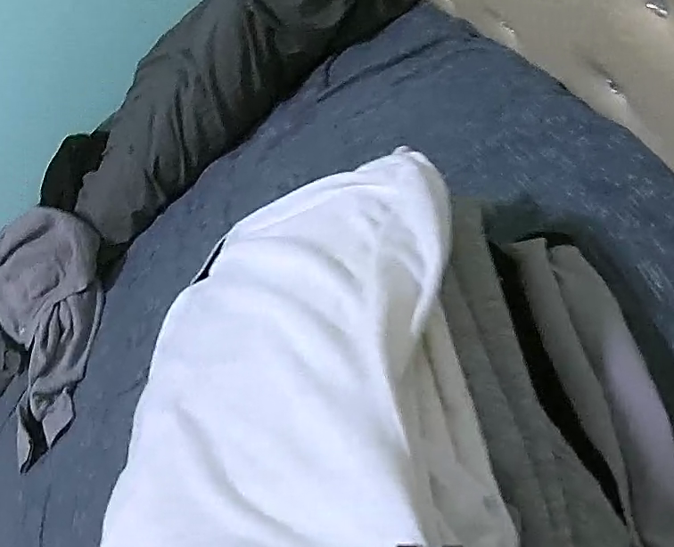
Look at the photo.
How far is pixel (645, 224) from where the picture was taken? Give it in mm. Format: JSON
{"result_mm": 277}
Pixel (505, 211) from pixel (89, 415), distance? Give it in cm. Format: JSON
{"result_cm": 66.5}
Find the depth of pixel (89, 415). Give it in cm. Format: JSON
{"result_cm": 75.4}
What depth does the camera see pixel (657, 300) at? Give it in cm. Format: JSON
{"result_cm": 24.6}
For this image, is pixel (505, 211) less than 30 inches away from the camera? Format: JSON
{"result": true}
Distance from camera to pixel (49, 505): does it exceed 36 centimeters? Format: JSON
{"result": true}
